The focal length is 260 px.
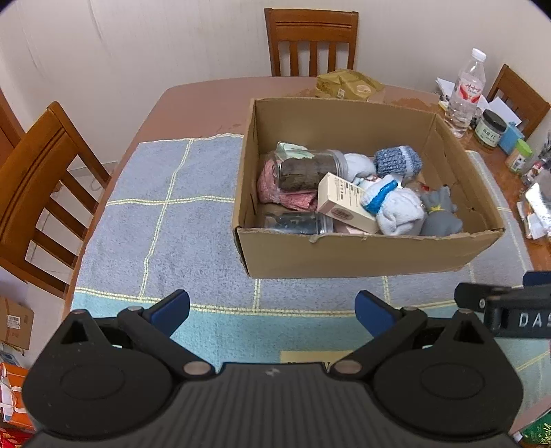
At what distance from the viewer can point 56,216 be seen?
44.3 centimetres

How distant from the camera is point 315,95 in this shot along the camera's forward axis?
0.510 metres

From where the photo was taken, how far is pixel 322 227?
0.866 ft

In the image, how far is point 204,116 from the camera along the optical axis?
476 millimetres

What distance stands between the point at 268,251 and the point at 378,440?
0.638 ft

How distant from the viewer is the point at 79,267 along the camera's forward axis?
301 mm

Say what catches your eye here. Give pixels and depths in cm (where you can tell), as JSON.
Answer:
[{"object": "grey soft toy", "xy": [440, 215], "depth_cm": 23.0}, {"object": "cream carton", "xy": [344, 203], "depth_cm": 25.2}, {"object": "blue knit sock", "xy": [397, 161], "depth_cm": 32.4}, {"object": "tan bag", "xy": [350, 84], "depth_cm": 43.3}, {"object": "blue checked towel", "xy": [165, 214], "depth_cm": 34.0}, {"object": "water bottle", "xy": [464, 92]}]

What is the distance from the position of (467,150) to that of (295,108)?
0.411 metres

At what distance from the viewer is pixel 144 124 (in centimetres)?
48.2

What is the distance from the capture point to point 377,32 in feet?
2.588

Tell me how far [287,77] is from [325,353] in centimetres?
61.1

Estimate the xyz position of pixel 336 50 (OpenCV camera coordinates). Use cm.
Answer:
(27.4, -77.6, 87.5)

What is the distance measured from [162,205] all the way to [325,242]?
254 millimetres

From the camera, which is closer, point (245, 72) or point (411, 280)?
point (411, 280)

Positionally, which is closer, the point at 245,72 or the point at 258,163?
the point at 258,163

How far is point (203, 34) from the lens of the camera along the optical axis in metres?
0.820

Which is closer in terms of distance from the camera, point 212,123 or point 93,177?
point 212,123

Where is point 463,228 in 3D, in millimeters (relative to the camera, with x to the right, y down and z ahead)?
(254, -4, 273)
